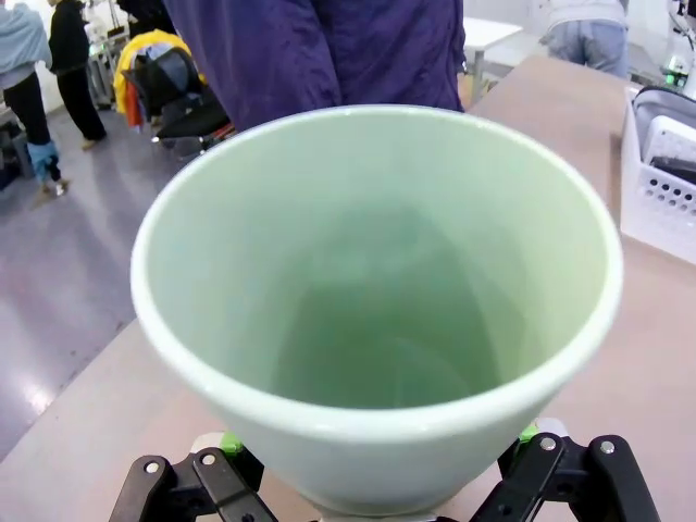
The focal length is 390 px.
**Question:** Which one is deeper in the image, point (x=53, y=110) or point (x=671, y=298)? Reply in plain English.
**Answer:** That would be point (x=53, y=110).

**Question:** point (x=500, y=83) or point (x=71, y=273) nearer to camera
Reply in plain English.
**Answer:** Point (x=500, y=83) is closer to the camera.

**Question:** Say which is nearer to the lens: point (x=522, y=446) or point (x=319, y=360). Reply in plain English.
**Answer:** It's point (x=522, y=446).

